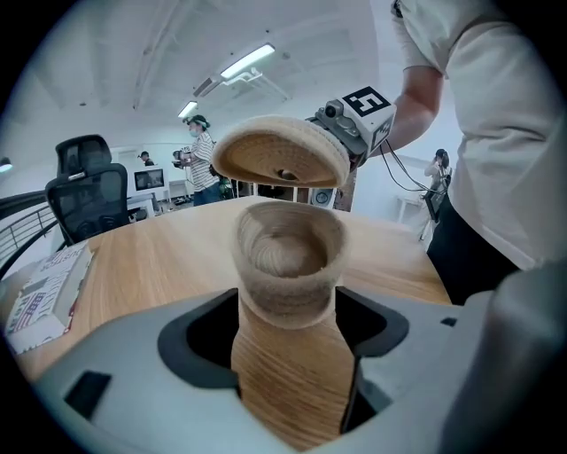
In this picture, how far from the camera is the spot at (283,181)? (in centimetres) About 18.7 cm.
Which one is closer up, the spot at (234,215) or the spot at (240,200)? The spot at (234,215).
what is the distance from camera to the spot at (378,174) minus the distance to the spot at (261,155)
(in centimetres) About 202.3 cm.
Please tell me the depth of the spot at (176,132) as seen from the camera. (in centimetres) About 335.6 cm.
Depth reading at the spot at (311,115)? (in centimetres) About 240.7 cm.
I want to know how far the spot at (283,181) is from the spot at (378,174). (in centimetres) About 277.7 cm.
